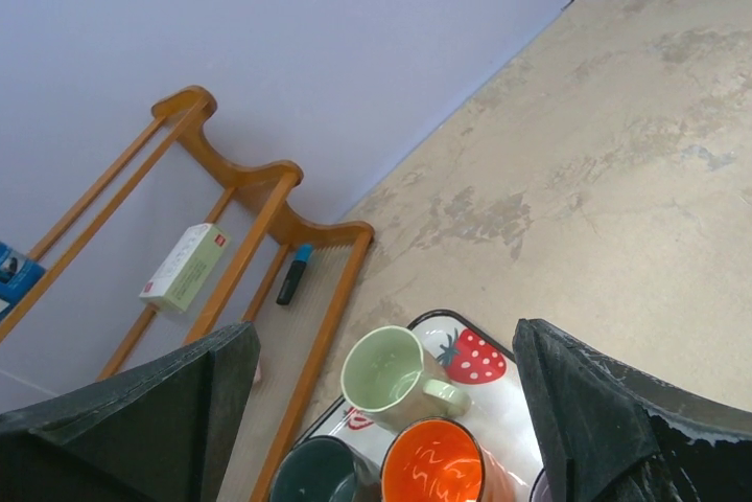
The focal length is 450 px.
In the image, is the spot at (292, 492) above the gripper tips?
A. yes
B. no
B
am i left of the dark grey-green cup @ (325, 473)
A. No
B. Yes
A
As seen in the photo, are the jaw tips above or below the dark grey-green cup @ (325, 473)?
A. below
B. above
B
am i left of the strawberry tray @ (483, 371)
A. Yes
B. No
A
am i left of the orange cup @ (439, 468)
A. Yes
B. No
A
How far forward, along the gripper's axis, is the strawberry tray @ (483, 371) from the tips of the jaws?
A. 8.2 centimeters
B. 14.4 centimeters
B
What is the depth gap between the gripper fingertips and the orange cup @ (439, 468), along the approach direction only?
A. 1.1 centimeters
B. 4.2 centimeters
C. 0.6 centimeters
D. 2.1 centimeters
B
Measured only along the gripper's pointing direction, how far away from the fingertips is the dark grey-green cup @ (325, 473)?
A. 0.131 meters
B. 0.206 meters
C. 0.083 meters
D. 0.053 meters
D
